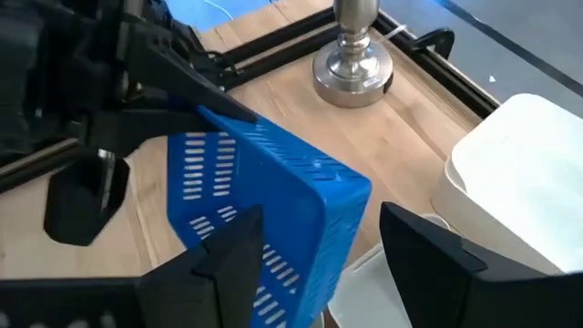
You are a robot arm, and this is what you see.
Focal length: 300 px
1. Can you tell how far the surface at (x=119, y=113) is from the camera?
0.155 metres.
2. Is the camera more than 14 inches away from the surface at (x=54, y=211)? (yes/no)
No.
